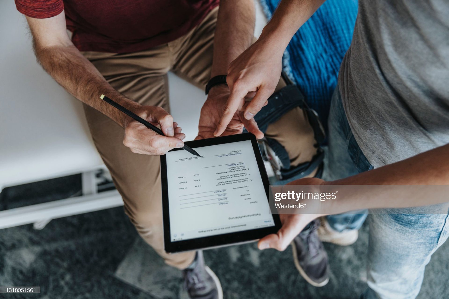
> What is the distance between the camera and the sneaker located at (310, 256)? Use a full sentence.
The camera is separated from the sneaker located at (310, 256) by 102.6 centimetres.
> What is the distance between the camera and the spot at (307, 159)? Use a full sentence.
The camera is separated from the spot at (307, 159) by 89.8 centimetres.
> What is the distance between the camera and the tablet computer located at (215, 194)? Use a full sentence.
The camera is separated from the tablet computer located at (215, 194) by 66.9 centimetres.
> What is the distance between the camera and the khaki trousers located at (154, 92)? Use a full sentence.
The camera is separated from the khaki trousers located at (154, 92) by 92.5 centimetres.
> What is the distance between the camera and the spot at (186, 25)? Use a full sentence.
The camera is separated from the spot at (186, 25) by 94.4 centimetres.
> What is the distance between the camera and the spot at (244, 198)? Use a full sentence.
The camera is separated from the spot at (244, 198) by 66.4 centimetres.
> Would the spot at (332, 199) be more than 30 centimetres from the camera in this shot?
Yes
